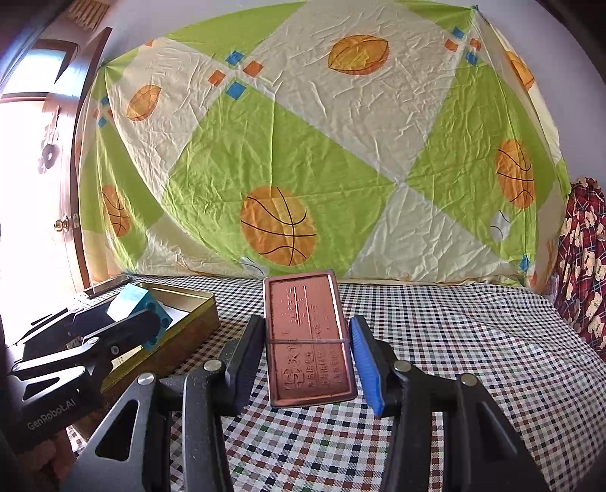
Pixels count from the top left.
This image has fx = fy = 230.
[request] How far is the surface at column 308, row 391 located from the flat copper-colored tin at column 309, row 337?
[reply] Somewhere around 2.7 cm.
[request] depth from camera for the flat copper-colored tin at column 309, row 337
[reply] It's roughly 11.0 cm from the lens.
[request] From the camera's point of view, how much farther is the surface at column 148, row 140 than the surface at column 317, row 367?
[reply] Just about 32.9 cm.
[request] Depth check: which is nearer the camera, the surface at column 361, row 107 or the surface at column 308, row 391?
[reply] The surface at column 308, row 391, by the look of it.
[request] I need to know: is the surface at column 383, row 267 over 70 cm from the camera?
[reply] No.
